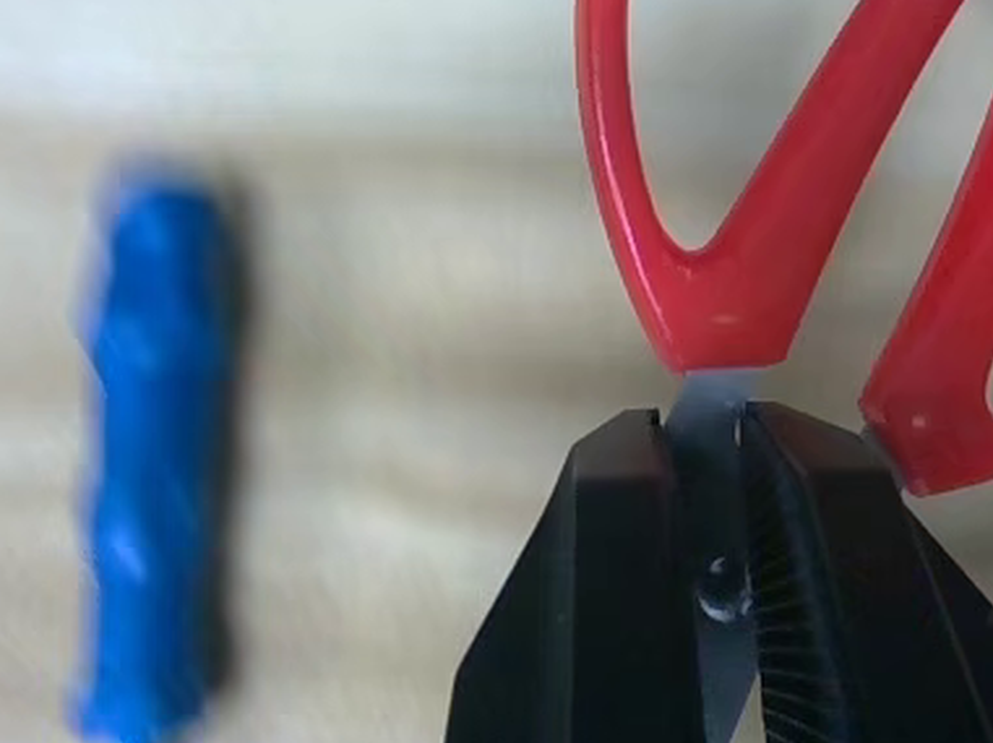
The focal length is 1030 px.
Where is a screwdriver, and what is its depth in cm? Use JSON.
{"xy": [160, 337], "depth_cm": 16.6}
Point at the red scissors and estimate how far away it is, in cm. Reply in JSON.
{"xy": [720, 306], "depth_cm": 9.2}
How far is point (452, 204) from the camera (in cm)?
18.9
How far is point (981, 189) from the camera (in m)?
0.093
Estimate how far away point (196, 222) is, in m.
0.177
